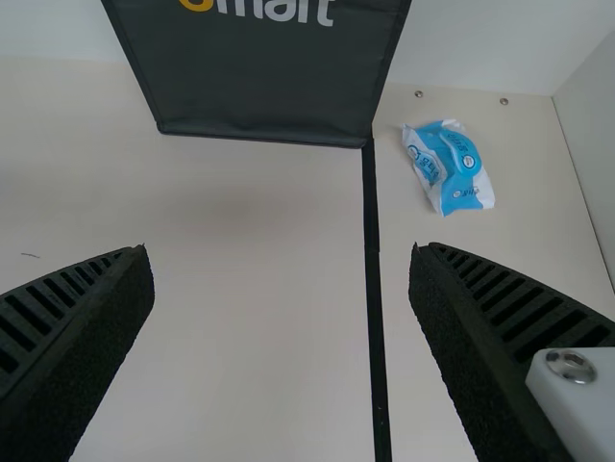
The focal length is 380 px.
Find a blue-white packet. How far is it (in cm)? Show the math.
Location: (448, 166)
Endpoints: (419, 178), (478, 152)
Size in the image = sqrt((478 - 419)**2 + (178 - 152)**2) = 64 px
Physical size ~ 8.2 cm
Distance from the camera = focal length * physical size / size in the image = 380 * 8.2 / 64 = 48.7 cm
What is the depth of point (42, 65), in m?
0.558
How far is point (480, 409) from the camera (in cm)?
7.2
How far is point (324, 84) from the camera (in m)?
0.440
